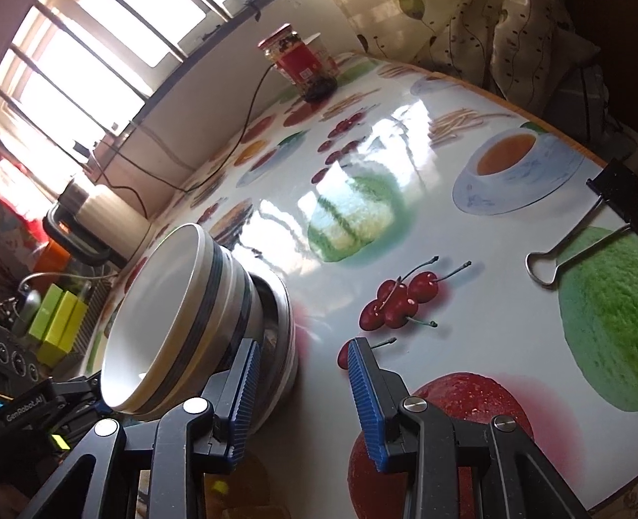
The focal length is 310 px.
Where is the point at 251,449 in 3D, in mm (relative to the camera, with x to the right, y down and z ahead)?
(-39, 114, 155)

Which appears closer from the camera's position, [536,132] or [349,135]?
[536,132]

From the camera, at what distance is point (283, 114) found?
0.53 metres

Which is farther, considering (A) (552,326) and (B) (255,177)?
(B) (255,177)

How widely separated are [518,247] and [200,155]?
0.74 meters

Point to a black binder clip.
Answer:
(598, 223)

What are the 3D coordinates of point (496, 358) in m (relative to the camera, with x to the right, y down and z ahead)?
(0.077, 0.041, 0.111)

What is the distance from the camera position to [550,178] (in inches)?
5.32

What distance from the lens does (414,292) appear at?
0.518 ft

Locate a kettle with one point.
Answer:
(102, 223)

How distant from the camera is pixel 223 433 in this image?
69 millimetres

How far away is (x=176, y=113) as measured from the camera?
61.6 centimetres

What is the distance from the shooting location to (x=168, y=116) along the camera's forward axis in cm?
61.6

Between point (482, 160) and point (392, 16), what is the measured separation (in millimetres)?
420

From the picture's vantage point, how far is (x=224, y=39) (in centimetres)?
52.5

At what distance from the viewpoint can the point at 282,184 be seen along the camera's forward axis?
0.33 metres

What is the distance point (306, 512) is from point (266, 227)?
0.25 metres

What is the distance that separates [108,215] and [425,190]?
611 mm

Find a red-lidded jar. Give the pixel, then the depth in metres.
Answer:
(298, 61), 0.395 metres

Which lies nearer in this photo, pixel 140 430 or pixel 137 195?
pixel 140 430
